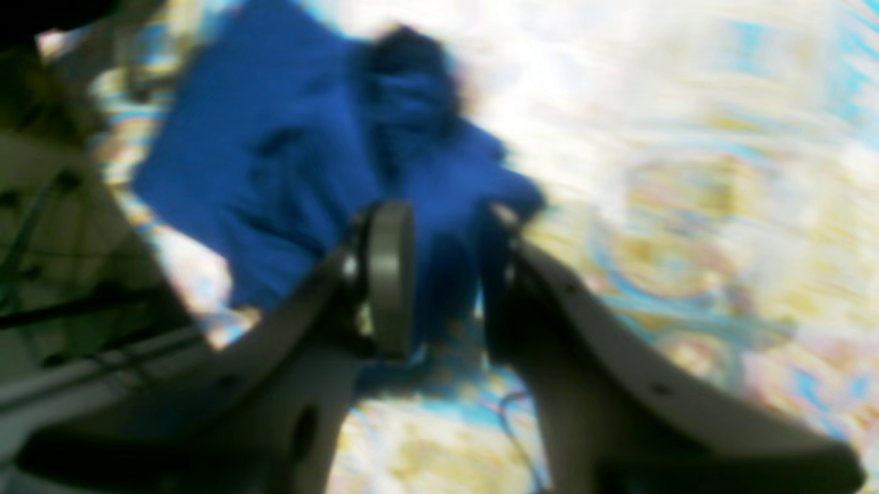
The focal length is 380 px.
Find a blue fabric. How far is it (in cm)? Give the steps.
Position in the image: (316, 129)
Edge pixels: (250, 305), (432, 40)
Apparent span = sqrt((432 - 250)^2 + (305 - 40)^2) = 321 px
Physical span: about 19.1 cm
Distance from the camera = focal length * physical span / apparent span = 380 * 19.1 / 321 = 22.6 cm
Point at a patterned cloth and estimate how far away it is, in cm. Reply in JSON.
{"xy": [682, 110], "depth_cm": 18.4}
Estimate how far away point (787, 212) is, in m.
0.179
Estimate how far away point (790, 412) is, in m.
0.189
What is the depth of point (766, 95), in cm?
17.5
